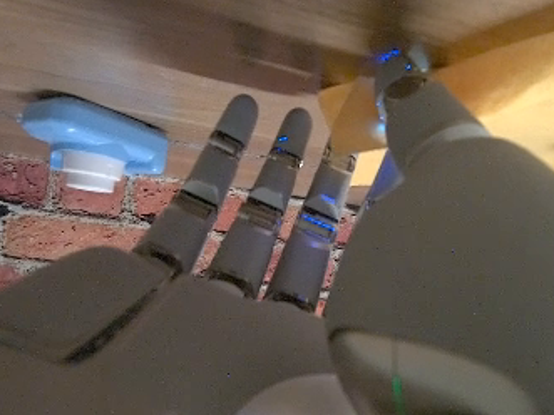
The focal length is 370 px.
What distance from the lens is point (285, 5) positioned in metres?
0.085

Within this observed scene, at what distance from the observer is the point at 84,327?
6.1 centimetres

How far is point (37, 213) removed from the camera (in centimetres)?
55.0

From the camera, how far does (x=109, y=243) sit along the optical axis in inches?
22.30

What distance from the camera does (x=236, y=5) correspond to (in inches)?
3.47

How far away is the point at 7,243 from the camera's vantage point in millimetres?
536

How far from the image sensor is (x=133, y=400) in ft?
0.178

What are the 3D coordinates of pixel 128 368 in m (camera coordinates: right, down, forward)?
(-0.022, 0.022, 0.057)

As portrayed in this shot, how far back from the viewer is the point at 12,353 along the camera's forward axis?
0.056m

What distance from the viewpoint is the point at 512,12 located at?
7.3 cm
